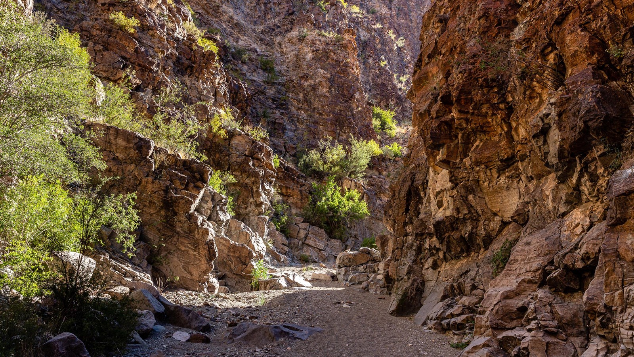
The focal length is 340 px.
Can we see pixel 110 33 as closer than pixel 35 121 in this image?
No

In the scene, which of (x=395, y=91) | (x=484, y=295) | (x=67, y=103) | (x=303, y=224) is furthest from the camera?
(x=395, y=91)

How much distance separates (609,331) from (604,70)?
556 centimetres

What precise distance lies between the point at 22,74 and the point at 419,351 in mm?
14799

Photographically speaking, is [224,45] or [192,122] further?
[224,45]

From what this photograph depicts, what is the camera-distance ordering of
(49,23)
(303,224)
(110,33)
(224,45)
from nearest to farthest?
1. (49,23)
2. (110,33)
3. (303,224)
4. (224,45)

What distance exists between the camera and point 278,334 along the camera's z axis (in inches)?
361

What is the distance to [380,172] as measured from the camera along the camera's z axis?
4253 cm

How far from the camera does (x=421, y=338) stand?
31.1 ft

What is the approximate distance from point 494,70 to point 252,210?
19970mm

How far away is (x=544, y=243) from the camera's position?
7.92 m

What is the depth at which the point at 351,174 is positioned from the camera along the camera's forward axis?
3941cm

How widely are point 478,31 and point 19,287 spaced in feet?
49.5

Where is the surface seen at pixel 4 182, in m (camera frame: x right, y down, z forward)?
(-9.34, 0.12, 10.02)

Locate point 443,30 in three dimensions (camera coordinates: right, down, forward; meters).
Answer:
(5.86, -6.83, 15.53)

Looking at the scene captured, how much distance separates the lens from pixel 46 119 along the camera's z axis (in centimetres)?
1127

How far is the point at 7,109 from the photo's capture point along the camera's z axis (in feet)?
34.1

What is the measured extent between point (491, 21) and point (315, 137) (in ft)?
97.7

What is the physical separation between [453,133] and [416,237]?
5.22 meters

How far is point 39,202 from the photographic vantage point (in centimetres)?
924

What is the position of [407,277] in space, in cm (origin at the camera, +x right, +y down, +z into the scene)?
(393, 429, 1452)

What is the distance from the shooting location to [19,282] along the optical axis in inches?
297

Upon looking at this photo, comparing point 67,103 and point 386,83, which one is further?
point 386,83
